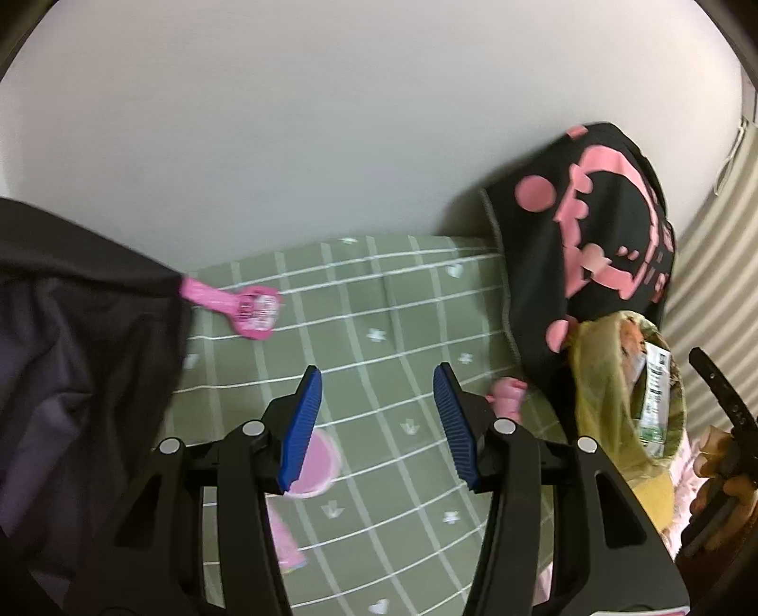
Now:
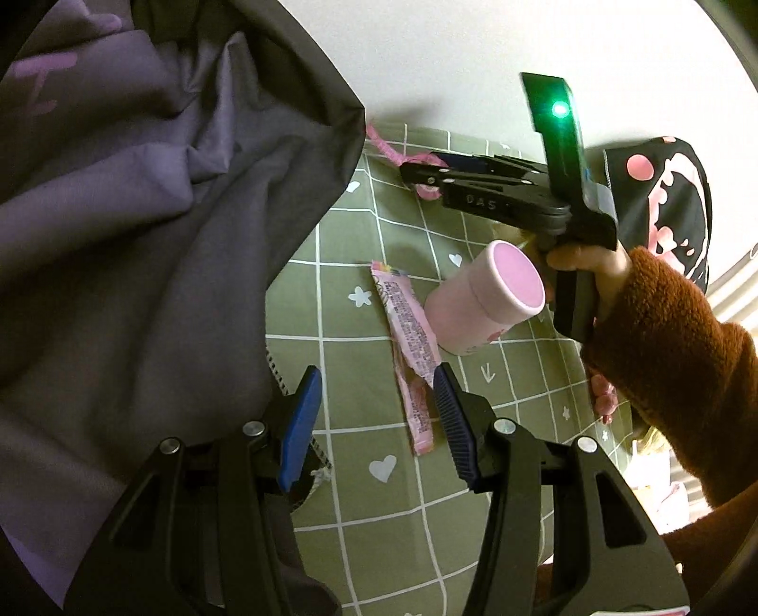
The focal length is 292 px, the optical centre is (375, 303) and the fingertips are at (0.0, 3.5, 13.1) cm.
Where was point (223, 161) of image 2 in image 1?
[89, 388]
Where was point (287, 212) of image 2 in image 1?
[144, 408]
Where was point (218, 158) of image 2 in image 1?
[84, 387]
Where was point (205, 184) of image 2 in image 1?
[83, 408]
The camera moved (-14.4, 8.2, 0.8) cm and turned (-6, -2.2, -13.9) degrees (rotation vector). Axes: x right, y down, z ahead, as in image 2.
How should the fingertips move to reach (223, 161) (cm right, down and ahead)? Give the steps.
Match in image 1: (89, 388)
Lens distortion: too large to triangulate
Estimated depth ≈ 14.5 cm
Right of the camera ≈ -9.2 cm
Down from the camera ≈ -8.6 cm
Offset = (right, down, depth) - fingertips = (-9.2, -8.6, 14.5) - (0.0, 3.5, 13.1) = (-9.2, -12.1, 1.4) cm
Is that point where the fingertips would close? no
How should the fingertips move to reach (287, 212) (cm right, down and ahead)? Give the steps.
Match in image 1: (144, 408)
Lens distortion: too large to triangulate
Estimated depth ≈ 17.3 cm
Right of the camera ≈ -5.6 cm
Down from the camera ≈ -5.7 cm
Offset = (right, down, depth) - fingertips = (-5.6, -5.7, 17.3) - (0.0, 3.5, 13.1) = (-5.6, -9.2, 4.2) cm
Is that point where the fingertips would close? no
